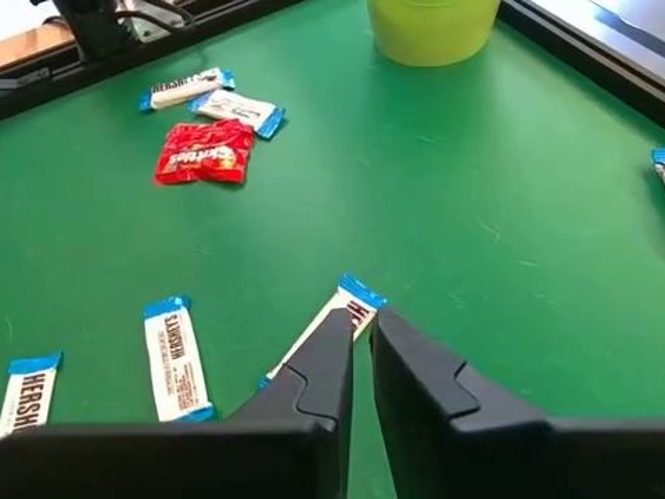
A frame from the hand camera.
Q: the depth at pixel (254,39)? Answer in a sentence.
A: The camera is separated from pixel (254,39) by 48.1 centimetres.
Q: How far is pixel (426,241) from where the picture was taken? Answer in a sentence.
A: In this image, the depth of pixel (426,241) is roughly 31.1 centimetres.
Q: Camera distance of pixel (32,146)? Answer in a sentence.
A: From the viewpoint of this photo, pixel (32,146) is 42.7 centimetres away.
